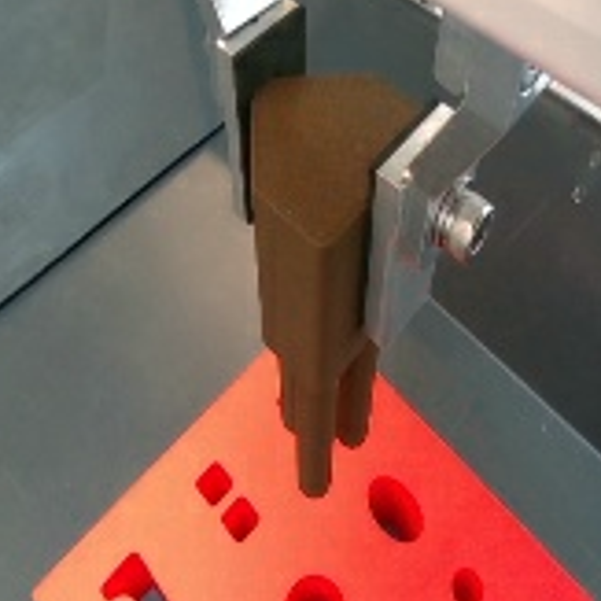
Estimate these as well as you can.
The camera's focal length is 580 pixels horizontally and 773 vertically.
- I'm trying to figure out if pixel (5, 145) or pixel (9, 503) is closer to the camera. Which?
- pixel (9, 503)
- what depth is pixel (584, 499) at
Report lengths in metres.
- ~0.393 m
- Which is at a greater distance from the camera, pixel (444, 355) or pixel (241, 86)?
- pixel (444, 355)
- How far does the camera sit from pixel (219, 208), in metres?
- ~0.536 m
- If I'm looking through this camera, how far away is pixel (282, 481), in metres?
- ~0.350 m
